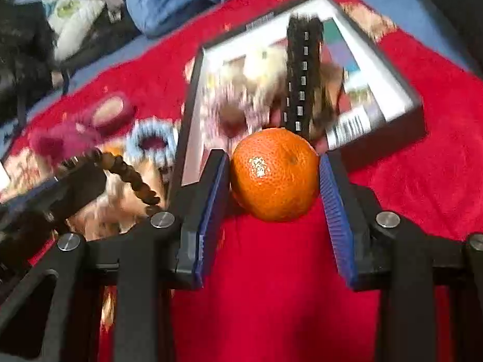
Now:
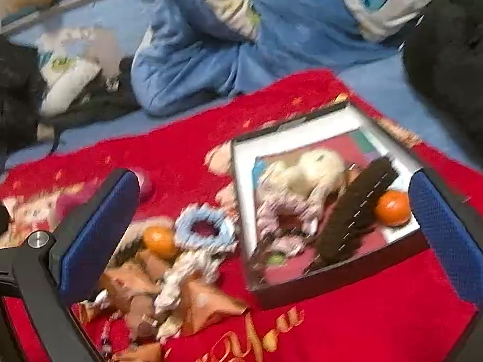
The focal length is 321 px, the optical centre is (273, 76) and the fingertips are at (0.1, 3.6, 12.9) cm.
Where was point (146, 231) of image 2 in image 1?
[104, 153]
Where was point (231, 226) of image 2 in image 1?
[176, 138]
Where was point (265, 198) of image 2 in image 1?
[204, 106]
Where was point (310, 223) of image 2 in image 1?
[250, 128]
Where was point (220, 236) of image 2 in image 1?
[169, 148]
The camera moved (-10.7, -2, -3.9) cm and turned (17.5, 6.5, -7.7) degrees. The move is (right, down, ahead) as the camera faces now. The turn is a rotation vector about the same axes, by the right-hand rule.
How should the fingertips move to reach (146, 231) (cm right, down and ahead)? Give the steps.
Match in image 1: (104, 153)
Lens distortion: too large to triangulate
Depth by eye ≈ 29.8 cm
Right of the camera ≈ -13.7 cm
Down from the camera ≈ 16.8 cm
Offset = (right, down, depth) - fingertips = (-13.7, 16.8, 29.8) - (0.1, 3.6, 12.9) = (-13.8, 13.2, 16.9) cm
Between the fingers? no
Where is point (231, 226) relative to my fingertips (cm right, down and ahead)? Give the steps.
Match in image 1: (176, 138)
Lens distortion: noticeable, but triangulation still works here
Corrected for the turn = (176, 138) rotated by (-17.5, -6.5, 7.7) degrees = (105, 236)
Parallax in x = 105 - 231 = -126 px
Pixels from centre = 105 - 273 = -168 px
Depth = (focal length * move right - pixels from centre * move ahead) / parallax = (321 * (-10.7) - (-168) * (-3.9)) / (-126) = (-3434.7 - 655.2) / (-126) = -4089.9 / (-126) = 32.5 cm
Right of the camera ≈ -4.6 cm
Down from the camera ≈ 16.7 cm
Offset = (right, down, depth) - fingertips = (-4.6, 16.7, 32.5) - (0.1, 3.6, 12.9) = (-4.7, 13.1, 19.6) cm
Between the fingers? no
